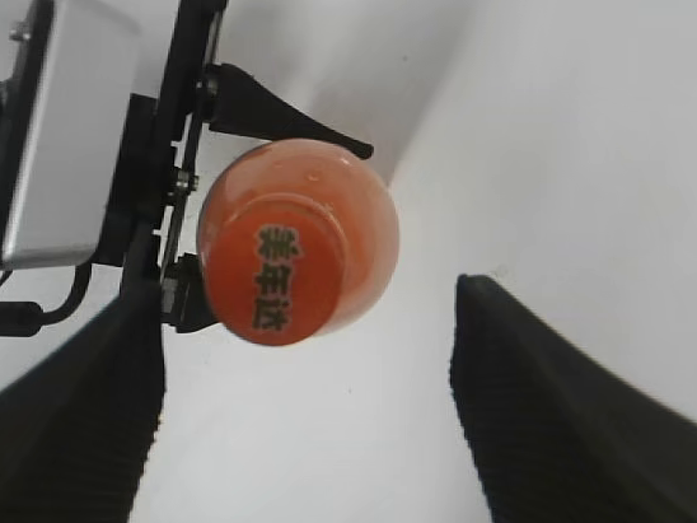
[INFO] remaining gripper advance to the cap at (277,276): 1.9 cm
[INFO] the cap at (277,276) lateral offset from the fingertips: 0.7 cm left
